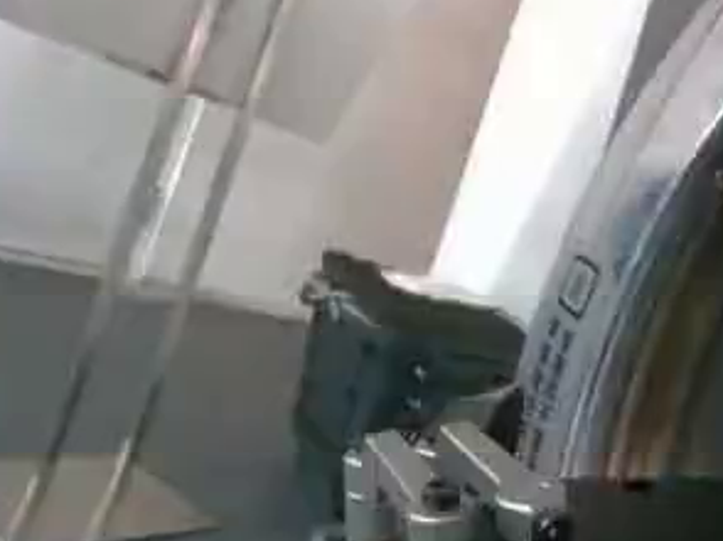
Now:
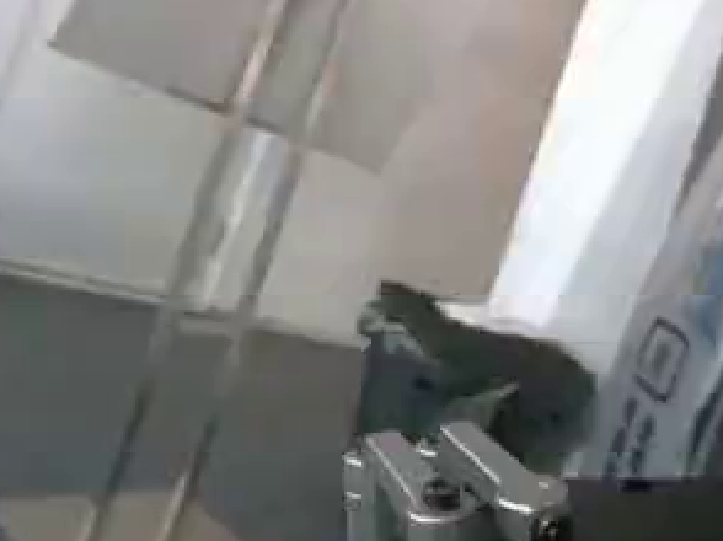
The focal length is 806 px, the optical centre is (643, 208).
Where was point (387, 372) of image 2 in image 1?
[332, 339]
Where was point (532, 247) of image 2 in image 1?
[475, 217]
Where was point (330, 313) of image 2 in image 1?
[270, 281]
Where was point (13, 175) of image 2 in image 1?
out of view
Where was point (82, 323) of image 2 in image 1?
[13, 293]
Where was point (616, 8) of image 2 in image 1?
out of view
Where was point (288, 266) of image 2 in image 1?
[228, 237]
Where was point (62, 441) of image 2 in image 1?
[0, 408]
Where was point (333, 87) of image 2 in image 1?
[277, 57]
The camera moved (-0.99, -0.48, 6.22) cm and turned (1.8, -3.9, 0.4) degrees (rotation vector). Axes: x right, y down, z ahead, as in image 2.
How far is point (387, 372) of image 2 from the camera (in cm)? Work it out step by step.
In image 1: (332, 339)
Lens distortion: small
Corrected for the turn = (332, 339) rotated by (-1.8, 3.9, -0.4) degrees = (393, 364)
Parallax in y = 364 − 372 = -8 px, too small to triangulate
Depth by eye ≈ 153.2 cm
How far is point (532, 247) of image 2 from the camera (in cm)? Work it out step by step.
In image 1: (475, 217)
Lens distortion: small
Corrected for the turn = (475, 217) rotated by (-1.8, 3.9, -0.4) degrees = (532, 243)
Parallax in y = 243 − 247 = -4 px, too small to triangulate
Depth by eye ≈ 206.0 cm
